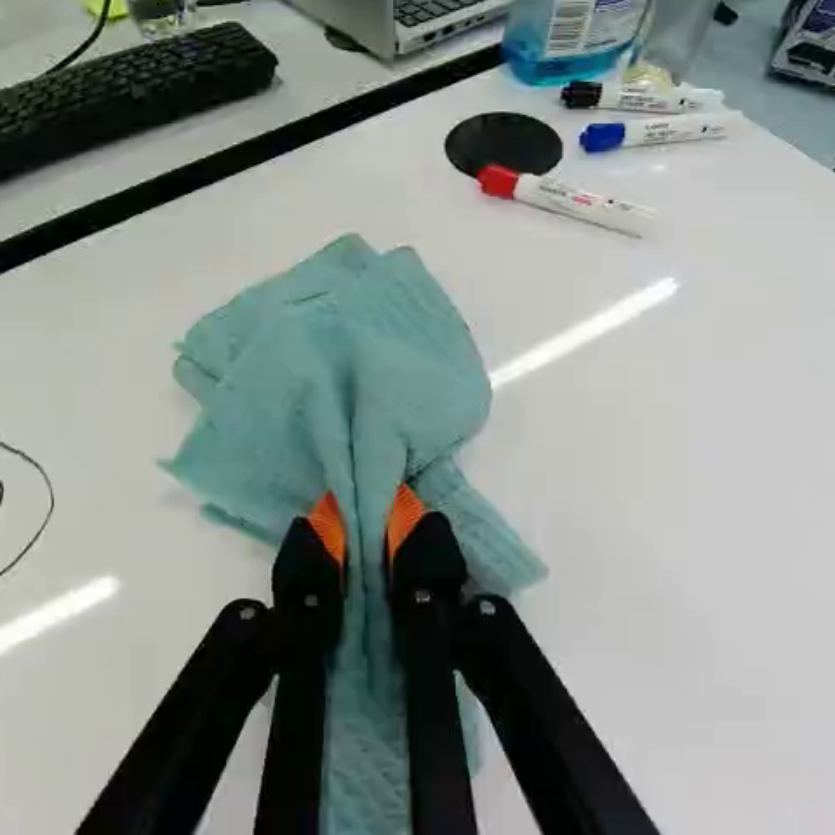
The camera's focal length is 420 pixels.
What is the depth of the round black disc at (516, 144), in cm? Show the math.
Real size ≈ 8.9 cm
Opposite edges: (446, 146), (560, 143)
Size in pixels = √((560 − 446)² + (146 − 143)²) = 114 px
Distance from the camera = focal length × real size / size in pixels = 420 × 8.9 / 114 = 32.8 cm
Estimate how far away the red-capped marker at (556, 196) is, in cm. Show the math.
Real size ≈ 11.9 cm
Opposite edges: (479, 174), (652, 223)
Size in pixels = √((652 − 479)² + (223 − 174)²) = 180 px
Distance from the camera = focal length × real size / size in pixels = 420 × 11.9 / 180 = 27.8 cm
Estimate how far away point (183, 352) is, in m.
0.236
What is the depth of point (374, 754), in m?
0.142
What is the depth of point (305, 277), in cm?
24.7
